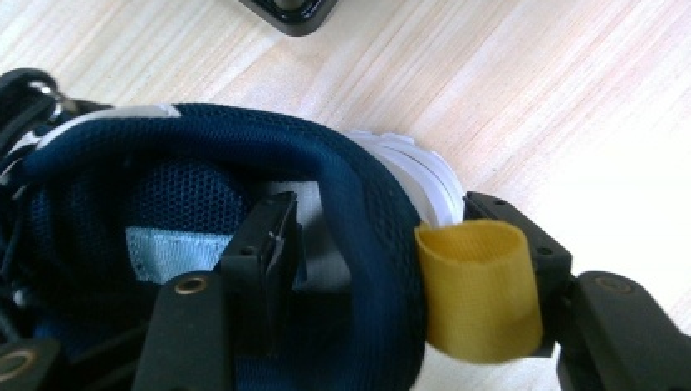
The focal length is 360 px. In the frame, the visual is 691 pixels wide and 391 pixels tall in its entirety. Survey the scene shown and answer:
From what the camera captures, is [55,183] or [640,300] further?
[55,183]

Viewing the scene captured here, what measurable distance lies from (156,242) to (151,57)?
10.0cm

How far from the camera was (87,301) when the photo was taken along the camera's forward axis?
0.097 m

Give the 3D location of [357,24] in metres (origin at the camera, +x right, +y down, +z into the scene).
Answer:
(0.006, -0.076, 0.160)

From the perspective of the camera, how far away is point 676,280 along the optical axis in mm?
165

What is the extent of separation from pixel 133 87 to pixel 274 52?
6.5cm

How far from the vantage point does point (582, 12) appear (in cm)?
16.0

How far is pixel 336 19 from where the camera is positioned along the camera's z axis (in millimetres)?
160

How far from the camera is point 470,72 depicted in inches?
6.37

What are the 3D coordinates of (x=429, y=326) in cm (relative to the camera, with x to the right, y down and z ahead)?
(1.7, 2.6, 7.2)

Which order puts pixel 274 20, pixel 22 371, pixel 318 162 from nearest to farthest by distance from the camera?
pixel 22 371, pixel 318 162, pixel 274 20

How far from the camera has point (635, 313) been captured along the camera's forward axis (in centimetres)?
6.1

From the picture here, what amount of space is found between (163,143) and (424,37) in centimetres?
12.1

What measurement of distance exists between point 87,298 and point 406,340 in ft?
0.284

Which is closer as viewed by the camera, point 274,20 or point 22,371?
point 22,371

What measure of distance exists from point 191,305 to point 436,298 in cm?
4.5

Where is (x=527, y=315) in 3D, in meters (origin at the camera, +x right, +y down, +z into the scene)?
(0.034, 0.022, 0.067)

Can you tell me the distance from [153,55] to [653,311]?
0.189 m

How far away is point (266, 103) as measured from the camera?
6.38 inches

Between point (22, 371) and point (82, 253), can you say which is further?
point (82, 253)

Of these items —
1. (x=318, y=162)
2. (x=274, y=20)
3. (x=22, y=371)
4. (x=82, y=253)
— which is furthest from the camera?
(x=274, y=20)

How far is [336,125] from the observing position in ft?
0.534

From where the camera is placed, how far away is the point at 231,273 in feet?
0.235
